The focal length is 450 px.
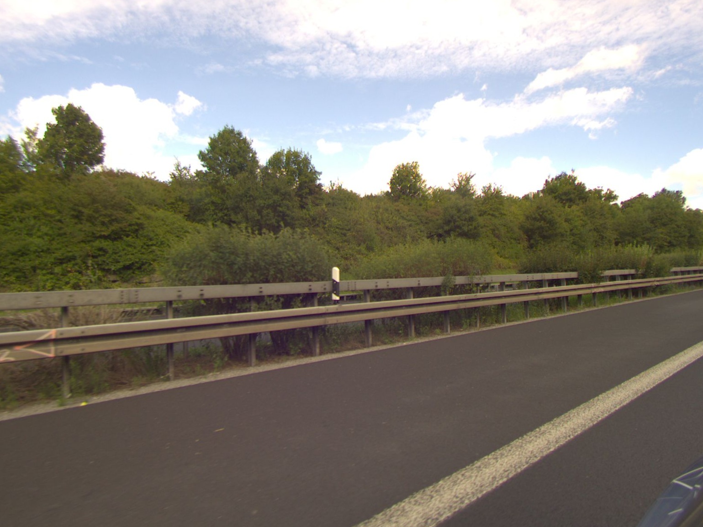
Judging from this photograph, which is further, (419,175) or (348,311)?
(419,175)

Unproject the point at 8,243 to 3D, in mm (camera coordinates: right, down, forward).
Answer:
(-19927, -1105, 25119)

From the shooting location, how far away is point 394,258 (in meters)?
10.0

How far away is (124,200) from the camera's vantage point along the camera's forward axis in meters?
29.2

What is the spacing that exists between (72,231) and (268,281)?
86.0 feet

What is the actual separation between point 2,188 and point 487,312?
96.6 ft

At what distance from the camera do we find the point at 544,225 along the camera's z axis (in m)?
58.4

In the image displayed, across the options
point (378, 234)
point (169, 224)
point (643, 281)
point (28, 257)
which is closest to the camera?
point (643, 281)

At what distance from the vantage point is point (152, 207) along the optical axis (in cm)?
3508

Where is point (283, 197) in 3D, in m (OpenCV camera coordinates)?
(-5.39, -4.98, 35.50)

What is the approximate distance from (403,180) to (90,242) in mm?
34421

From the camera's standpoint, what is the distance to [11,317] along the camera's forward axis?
5.70 meters

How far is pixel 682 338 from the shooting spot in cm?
891

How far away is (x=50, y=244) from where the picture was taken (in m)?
26.9

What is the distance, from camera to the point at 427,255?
10.2 metres

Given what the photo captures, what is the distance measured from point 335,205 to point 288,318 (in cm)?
3784

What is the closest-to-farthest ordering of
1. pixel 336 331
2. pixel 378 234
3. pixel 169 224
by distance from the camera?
pixel 336 331, pixel 169 224, pixel 378 234

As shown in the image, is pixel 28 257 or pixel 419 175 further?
pixel 419 175

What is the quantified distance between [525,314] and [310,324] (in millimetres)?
8479

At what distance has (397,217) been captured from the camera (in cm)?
4724

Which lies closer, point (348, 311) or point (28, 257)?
point (348, 311)

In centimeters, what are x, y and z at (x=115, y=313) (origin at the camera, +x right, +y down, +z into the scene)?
(-358, 74, 669)

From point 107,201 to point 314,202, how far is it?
62.6 feet
